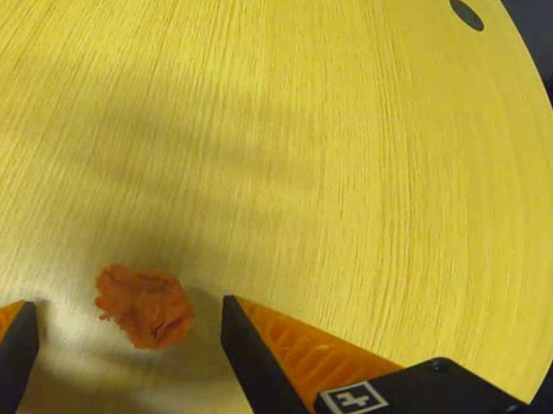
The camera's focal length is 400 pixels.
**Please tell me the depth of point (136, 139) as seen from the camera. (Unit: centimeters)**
18.9 centimeters

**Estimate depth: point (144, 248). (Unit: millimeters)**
177 millimeters

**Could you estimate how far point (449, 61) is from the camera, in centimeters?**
32.9 centimeters

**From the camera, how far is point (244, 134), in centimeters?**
21.6 centimeters

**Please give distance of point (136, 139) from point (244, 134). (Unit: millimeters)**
60 millimeters

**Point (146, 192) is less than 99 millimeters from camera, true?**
nope

